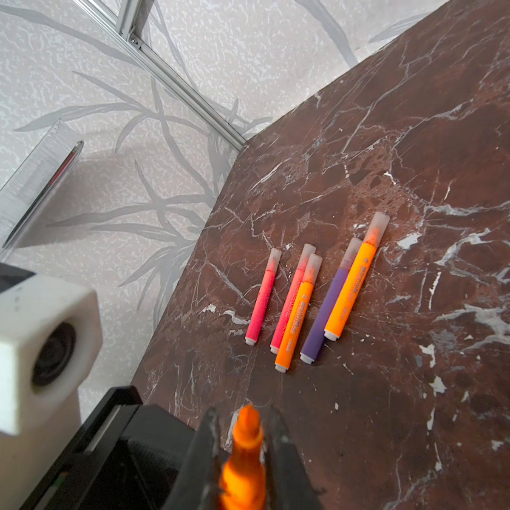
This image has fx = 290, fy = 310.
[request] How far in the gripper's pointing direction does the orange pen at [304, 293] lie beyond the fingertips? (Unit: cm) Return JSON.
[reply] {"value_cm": 21.9}
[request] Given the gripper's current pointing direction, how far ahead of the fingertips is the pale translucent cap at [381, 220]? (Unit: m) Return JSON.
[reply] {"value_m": 0.219}
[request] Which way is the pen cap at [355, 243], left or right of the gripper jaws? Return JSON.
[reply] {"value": "right"}
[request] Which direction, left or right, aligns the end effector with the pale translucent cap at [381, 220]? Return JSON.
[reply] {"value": "right"}
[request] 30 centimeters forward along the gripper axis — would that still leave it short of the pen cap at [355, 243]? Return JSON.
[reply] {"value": false}
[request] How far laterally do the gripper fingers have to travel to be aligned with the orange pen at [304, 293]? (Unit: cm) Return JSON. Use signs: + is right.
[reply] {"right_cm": 8.0}
